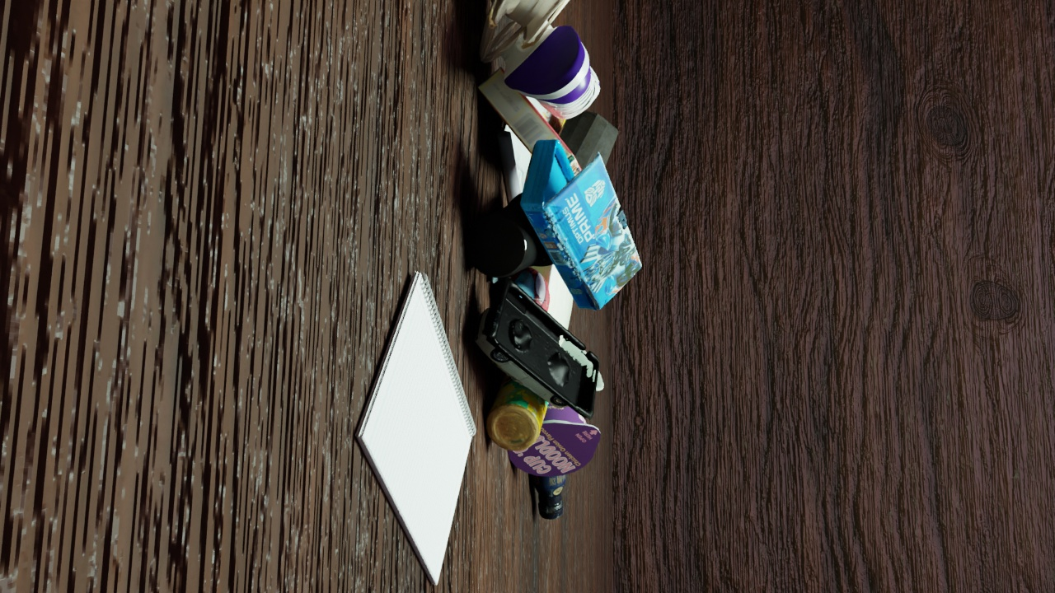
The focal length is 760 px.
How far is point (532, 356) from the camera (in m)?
0.880
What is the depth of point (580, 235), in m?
0.847
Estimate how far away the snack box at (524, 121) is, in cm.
96.1
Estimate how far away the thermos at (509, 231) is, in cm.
93.5
